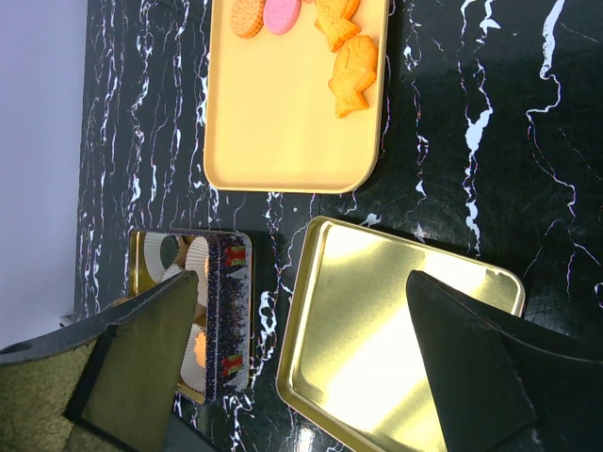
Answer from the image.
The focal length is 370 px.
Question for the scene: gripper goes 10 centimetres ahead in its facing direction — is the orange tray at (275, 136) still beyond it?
yes
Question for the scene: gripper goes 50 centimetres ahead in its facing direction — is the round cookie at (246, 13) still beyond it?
no
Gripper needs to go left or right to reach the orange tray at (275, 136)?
Left!
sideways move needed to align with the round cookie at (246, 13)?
From here, 5.7 centimetres left.
